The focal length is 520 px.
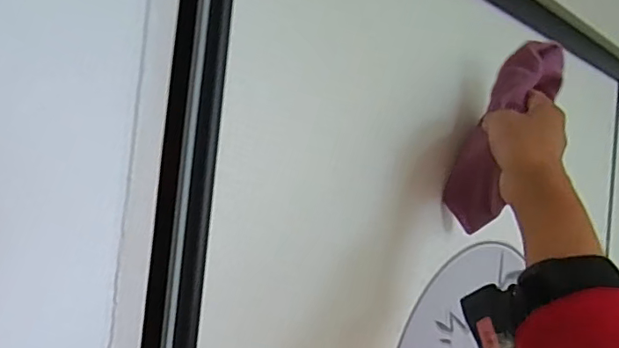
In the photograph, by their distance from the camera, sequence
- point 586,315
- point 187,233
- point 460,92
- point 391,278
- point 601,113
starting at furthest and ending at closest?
point 601,113
point 460,92
point 391,278
point 187,233
point 586,315

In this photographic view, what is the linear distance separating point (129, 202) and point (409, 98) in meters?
0.275

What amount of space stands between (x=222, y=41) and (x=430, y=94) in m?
0.220

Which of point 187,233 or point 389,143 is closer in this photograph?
point 187,233

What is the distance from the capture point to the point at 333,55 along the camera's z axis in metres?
0.483

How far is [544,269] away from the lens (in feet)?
1.011

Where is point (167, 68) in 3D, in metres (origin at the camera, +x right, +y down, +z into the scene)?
(-0.083, -0.061, 0.305)

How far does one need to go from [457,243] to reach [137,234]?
0.321 meters

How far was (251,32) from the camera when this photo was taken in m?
0.471

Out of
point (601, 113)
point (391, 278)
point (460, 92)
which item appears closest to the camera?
point (391, 278)

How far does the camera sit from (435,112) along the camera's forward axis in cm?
48.0

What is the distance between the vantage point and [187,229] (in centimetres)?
33.4

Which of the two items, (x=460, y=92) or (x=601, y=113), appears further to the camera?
(x=601, y=113)

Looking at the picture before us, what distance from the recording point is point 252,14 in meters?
0.471

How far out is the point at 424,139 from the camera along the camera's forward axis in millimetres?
477

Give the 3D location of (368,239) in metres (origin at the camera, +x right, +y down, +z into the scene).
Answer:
(0.050, 0.055, 0.443)

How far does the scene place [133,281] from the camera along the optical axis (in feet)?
0.975

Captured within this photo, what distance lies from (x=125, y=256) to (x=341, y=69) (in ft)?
0.885

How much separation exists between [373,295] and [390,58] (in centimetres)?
21.3

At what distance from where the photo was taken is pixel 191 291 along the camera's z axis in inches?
12.96

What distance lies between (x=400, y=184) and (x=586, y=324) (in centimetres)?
21.1

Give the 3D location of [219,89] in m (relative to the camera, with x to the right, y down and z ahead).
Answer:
(-0.057, -0.054, 0.331)

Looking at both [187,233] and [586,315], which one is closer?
[586,315]
